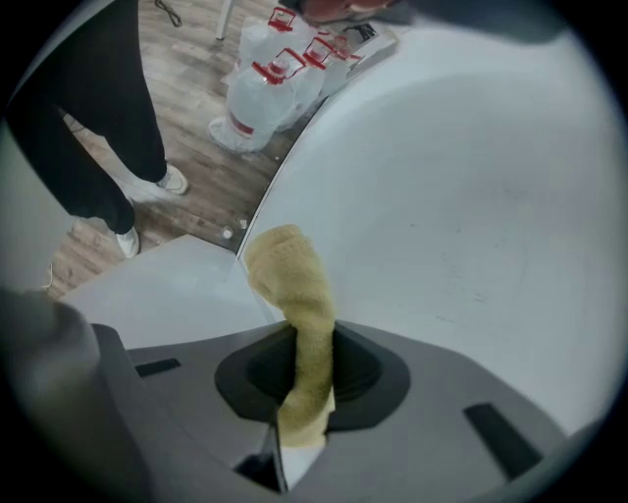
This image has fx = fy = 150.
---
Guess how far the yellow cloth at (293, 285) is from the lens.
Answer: Approximately 9.8 centimeters
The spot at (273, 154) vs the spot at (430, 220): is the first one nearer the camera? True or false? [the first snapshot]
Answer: False
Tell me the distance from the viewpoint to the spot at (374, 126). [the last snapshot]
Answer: Approximately 25.2 centimeters
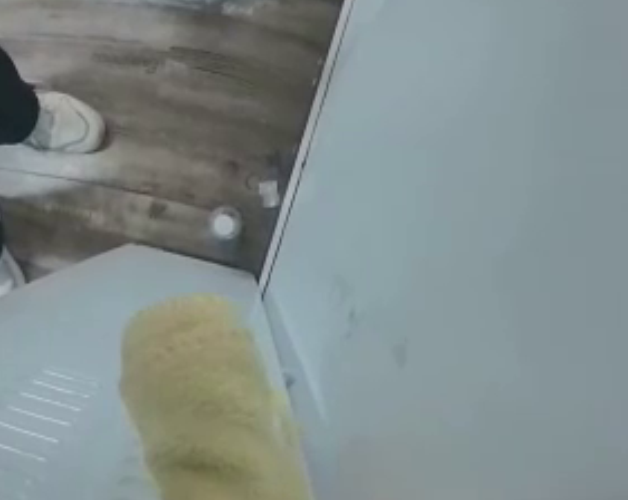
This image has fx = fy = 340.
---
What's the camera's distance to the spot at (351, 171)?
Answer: Approximately 36.0 centimeters
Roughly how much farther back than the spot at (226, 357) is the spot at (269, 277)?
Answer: Approximately 53.7 centimeters
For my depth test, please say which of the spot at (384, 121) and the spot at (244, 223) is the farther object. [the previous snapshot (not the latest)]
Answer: The spot at (244, 223)
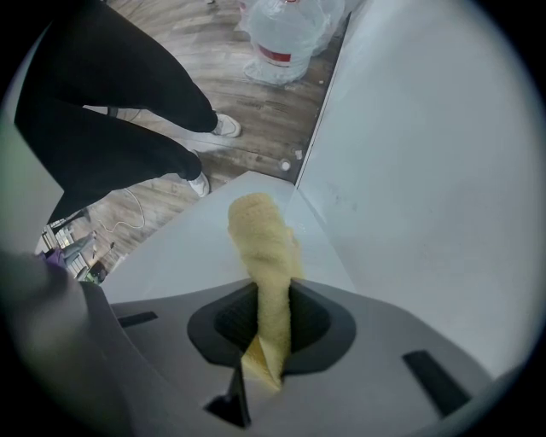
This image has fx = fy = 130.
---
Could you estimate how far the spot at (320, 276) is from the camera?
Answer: Approximately 14.9 centimeters
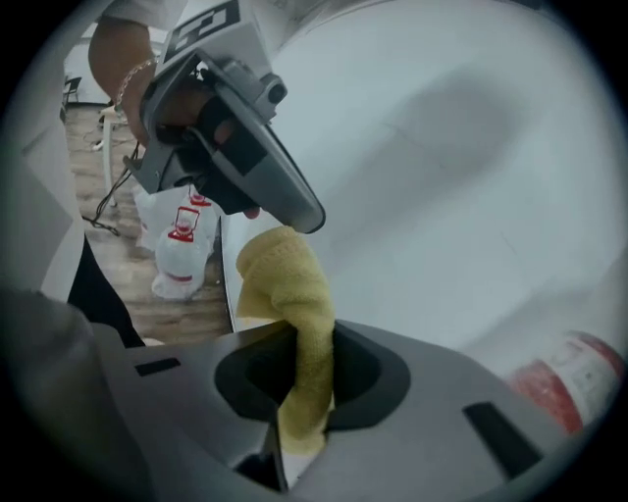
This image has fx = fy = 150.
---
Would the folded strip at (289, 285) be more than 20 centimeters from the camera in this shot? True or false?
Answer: False
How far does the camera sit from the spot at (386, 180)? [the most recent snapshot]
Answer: Approximately 23.6 centimeters
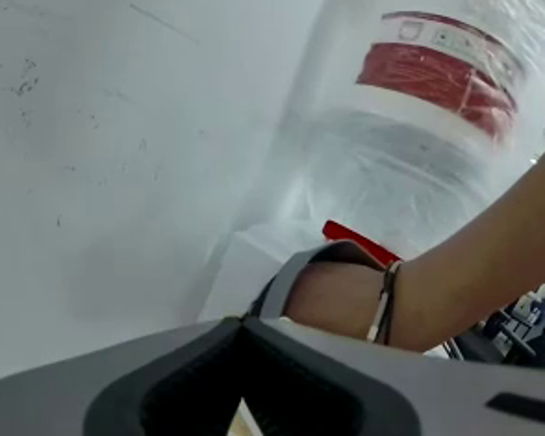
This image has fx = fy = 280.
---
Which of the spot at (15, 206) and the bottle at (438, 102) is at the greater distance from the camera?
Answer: The bottle at (438, 102)
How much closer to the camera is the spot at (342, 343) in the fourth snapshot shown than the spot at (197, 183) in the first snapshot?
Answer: 52.0 centimeters
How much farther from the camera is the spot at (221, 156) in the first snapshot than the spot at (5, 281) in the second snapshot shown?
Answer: 10.2 centimeters
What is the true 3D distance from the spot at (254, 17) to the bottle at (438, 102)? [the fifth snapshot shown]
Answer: Approximately 20.1 centimeters
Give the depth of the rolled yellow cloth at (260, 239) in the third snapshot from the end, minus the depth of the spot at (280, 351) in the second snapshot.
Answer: -22.7 centimeters
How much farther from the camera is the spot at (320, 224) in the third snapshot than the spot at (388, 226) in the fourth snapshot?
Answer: 6.4 centimeters
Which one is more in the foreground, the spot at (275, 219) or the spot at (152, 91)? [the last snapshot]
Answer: The spot at (152, 91)
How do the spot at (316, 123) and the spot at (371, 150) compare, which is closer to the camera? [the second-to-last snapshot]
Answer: The spot at (371, 150)
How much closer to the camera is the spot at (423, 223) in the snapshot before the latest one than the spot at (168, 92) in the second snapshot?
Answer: 44.3 centimeters
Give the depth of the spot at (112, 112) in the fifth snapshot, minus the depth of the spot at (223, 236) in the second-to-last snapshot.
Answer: -87.6 centimeters
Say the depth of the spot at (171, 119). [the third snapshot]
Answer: Approximately 34.5 centimeters
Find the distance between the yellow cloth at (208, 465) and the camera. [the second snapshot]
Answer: Approximately 8.2 centimeters
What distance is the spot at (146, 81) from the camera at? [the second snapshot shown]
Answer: Approximately 62.8 centimeters
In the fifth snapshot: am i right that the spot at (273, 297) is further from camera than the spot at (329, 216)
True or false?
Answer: False
